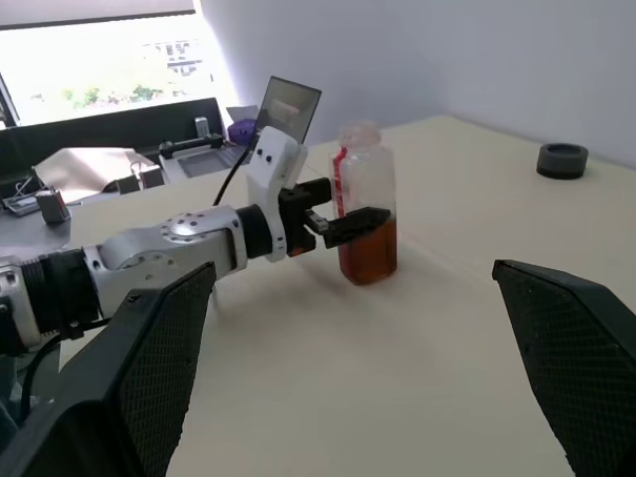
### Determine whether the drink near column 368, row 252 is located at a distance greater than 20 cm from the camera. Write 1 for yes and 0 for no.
1

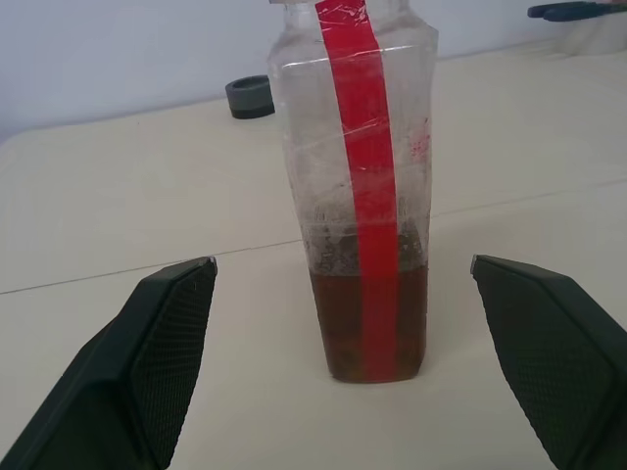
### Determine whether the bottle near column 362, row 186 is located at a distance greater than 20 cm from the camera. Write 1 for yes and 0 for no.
0

